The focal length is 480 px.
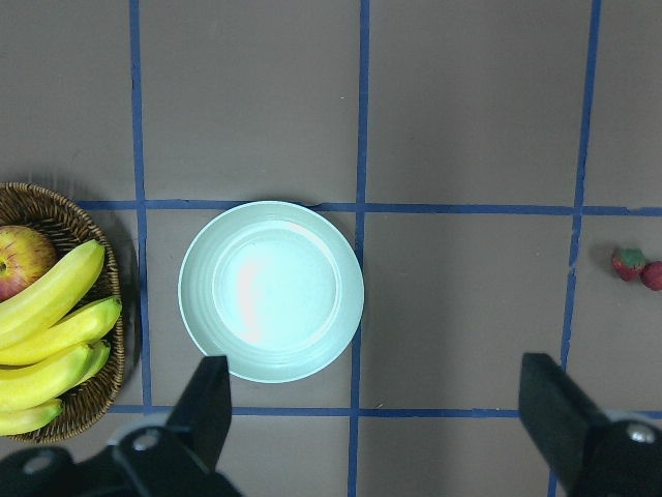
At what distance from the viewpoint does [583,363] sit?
1.813 feet

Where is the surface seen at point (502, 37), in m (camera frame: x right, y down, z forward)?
(0.170, -0.218, 0.504)

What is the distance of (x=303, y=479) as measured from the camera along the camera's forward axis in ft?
1.862

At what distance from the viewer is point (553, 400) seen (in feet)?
0.397

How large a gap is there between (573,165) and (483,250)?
13.2cm

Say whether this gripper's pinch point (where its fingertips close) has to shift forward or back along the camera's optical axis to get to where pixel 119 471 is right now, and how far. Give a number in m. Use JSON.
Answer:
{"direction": "back", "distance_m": 0.068}

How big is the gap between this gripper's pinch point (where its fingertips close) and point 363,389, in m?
0.414

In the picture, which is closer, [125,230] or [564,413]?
[564,413]

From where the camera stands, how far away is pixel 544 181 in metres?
0.524

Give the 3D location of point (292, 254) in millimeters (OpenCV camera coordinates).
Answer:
(-51, 8, 525)

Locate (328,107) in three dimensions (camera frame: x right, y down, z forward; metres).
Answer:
(-0.011, -0.148, 0.512)

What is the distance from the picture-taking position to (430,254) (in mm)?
533

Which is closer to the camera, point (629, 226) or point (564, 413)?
point (564, 413)

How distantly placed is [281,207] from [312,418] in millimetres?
247

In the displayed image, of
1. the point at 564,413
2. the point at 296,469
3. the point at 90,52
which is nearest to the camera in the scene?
the point at 564,413

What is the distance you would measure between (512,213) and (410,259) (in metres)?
0.122

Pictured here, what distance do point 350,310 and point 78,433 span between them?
32.1 centimetres

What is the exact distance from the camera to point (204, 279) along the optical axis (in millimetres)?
522

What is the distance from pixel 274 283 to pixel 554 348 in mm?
326

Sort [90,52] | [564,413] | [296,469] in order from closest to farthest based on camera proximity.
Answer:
[564,413], [90,52], [296,469]

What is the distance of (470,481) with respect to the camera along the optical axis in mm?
570

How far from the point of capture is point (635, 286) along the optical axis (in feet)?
1.777

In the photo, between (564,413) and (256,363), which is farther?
(256,363)

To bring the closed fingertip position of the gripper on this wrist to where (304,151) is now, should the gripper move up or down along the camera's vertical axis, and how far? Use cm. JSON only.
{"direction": "up", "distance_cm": 14.0}

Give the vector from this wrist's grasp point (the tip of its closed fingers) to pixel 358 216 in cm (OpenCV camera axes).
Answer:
(0.9, -7.1, 36.8)

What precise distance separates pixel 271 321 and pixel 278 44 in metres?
0.296

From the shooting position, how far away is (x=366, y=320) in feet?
1.781
